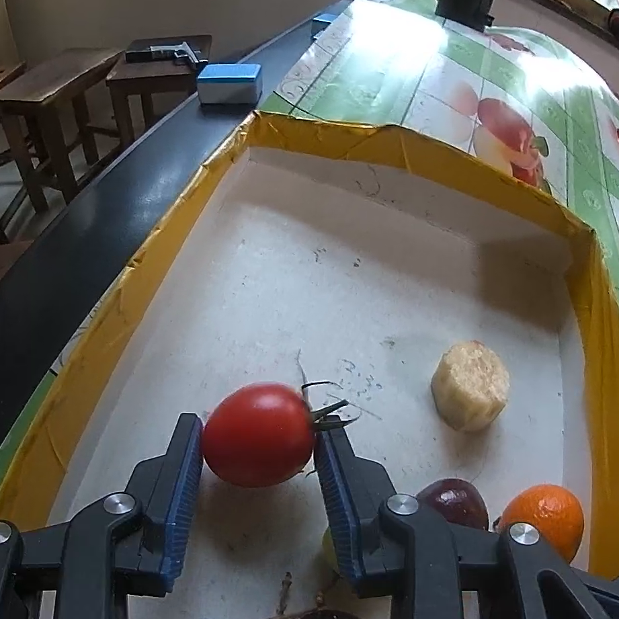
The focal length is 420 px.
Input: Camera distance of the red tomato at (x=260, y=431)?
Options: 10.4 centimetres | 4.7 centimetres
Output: 10.4 centimetres
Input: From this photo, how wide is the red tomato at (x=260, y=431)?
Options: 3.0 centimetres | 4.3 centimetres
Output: 3.0 centimetres
